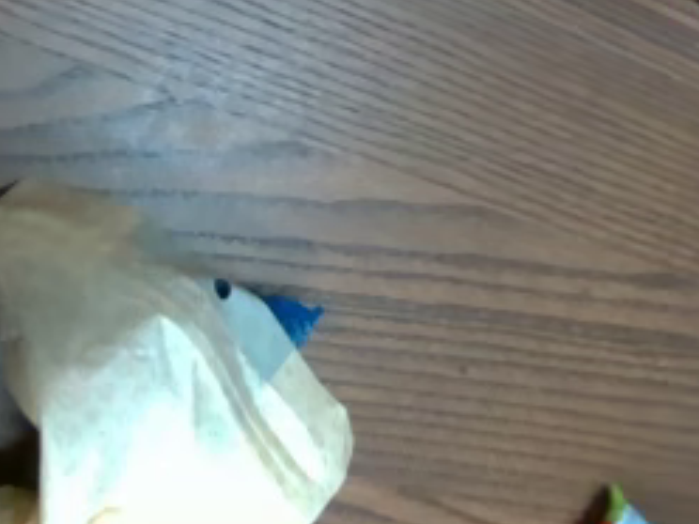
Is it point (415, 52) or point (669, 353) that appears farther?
point (669, 353)

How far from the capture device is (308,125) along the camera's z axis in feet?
1.124

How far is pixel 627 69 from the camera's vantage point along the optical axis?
0.391 metres

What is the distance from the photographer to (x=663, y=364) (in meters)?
0.426

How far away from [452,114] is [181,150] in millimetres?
106

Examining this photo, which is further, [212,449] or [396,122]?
[396,122]

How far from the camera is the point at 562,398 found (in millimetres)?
408

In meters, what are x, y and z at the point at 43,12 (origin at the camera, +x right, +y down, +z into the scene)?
(-0.101, -0.082, 0.300)

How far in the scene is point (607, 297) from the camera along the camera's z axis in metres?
0.408

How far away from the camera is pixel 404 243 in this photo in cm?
36.6

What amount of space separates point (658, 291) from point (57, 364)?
0.270 m

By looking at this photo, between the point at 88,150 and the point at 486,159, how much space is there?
15.4cm

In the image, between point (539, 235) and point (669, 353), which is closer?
point (539, 235)

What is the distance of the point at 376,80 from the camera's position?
350 mm

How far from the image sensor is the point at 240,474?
0.936 feet

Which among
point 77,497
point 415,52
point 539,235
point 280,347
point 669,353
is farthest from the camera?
point 669,353

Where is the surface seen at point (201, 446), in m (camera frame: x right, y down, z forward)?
(-0.046, 0.057, 0.277)

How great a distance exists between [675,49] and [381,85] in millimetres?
128

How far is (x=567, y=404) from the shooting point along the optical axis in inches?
16.13

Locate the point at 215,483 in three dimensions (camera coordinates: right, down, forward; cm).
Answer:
(-4.2, 7.0, 28.1)

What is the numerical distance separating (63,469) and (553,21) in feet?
0.821

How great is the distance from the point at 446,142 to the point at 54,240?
0.159 m

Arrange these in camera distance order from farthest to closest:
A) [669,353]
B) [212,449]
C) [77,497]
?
[669,353] > [212,449] > [77,497]
